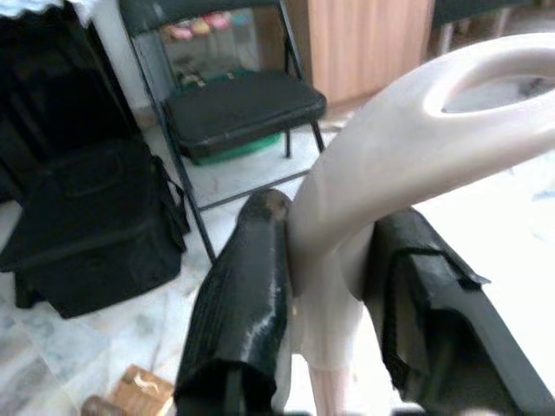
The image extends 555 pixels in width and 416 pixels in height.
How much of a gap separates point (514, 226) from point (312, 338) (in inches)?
44.15

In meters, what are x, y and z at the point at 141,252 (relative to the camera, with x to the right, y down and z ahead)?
(-0.340, 0.125, 0.882)

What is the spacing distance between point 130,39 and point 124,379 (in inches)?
31.53

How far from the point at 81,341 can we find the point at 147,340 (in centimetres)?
17.7

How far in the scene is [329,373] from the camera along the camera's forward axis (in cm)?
11.4

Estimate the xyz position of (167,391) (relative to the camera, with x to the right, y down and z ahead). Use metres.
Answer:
(-0.238, 0.409, 0.760)

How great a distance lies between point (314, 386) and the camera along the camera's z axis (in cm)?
12.5

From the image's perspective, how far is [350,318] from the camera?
0.09 metres

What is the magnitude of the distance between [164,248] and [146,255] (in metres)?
0.05

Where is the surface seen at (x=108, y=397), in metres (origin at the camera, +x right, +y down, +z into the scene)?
(-0.372, 0.430, 0.773)

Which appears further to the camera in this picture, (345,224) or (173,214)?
(173,214)

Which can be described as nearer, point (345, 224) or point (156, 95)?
point (345, 224)

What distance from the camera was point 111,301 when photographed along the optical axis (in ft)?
3.09

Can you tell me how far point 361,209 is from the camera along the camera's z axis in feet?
0.20

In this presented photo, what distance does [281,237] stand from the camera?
66 millimetres

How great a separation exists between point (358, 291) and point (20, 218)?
3.542ft

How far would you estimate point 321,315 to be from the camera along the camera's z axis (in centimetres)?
8.8

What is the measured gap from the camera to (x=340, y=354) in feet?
0.35

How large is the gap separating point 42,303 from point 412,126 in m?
1.19

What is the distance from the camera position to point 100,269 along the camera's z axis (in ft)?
2.84
